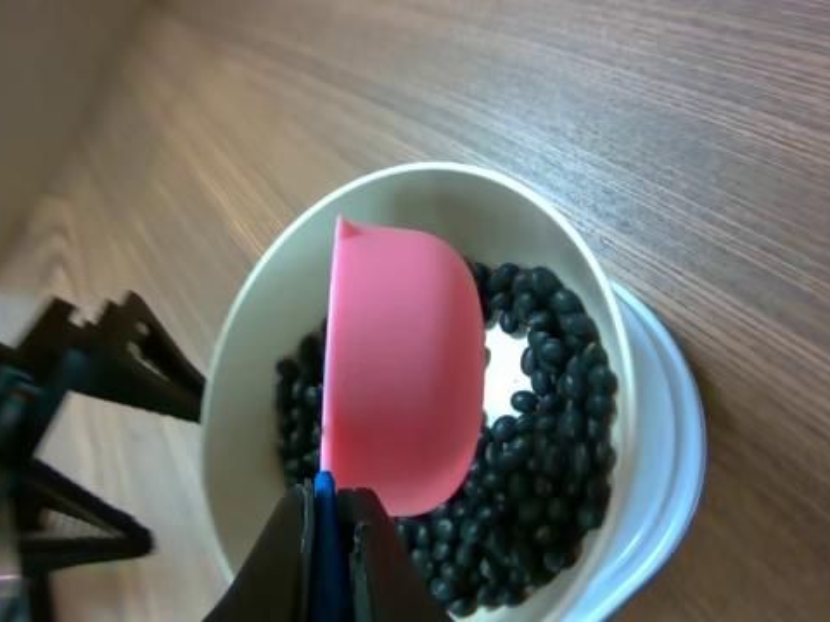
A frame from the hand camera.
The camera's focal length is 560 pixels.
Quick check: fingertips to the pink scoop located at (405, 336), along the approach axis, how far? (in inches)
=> Approximately 1.5 inches
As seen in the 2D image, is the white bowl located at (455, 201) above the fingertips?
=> Yes
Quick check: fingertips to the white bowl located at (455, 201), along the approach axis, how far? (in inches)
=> Approximately 5.1 inches
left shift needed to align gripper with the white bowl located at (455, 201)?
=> No
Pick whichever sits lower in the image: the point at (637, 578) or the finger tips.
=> The point at (637, 578)
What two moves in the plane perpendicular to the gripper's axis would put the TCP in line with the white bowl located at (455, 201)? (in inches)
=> Right by 1.7 inches; up by 0.9 inches
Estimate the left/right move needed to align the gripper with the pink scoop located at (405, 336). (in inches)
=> Right by 0.6 inches
